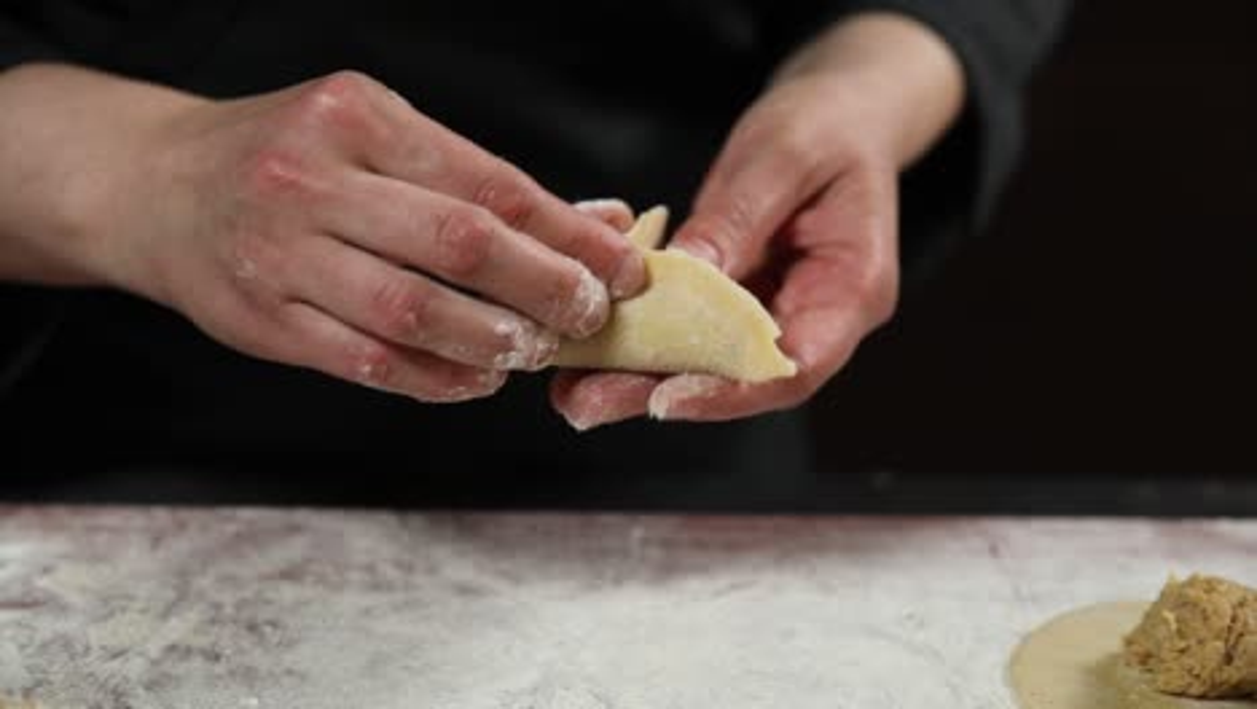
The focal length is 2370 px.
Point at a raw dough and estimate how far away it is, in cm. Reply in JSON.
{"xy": [683, 320], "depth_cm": 72.8}
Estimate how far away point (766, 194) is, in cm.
78.7
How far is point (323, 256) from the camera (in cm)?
67.7
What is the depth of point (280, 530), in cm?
81.6
